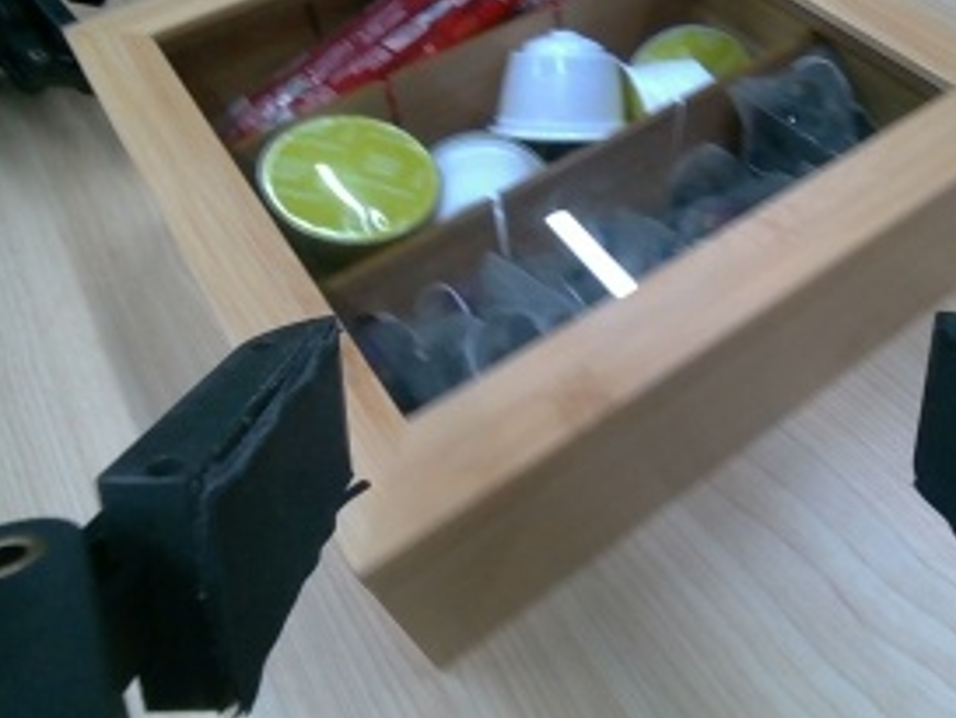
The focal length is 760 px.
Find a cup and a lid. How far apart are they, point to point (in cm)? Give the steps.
Cup: pixel (558, 106), depth ≈ 25.5 cm
Lid: pixel (348, 173), depth ≈ 23.4 cm
Offset across the image ≈ 6.9 cm
Depth offset = 25.5 - 23.4 = 2.1 cm
Total distance = √(offset across the image² + depth offset²) = √(6.9² + 2.1²) = 7.2 cm
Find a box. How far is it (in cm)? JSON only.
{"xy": [520, 471], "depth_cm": 16.0}
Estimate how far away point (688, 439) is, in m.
0.21
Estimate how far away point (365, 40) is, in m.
0.29
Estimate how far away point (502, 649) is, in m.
0.21
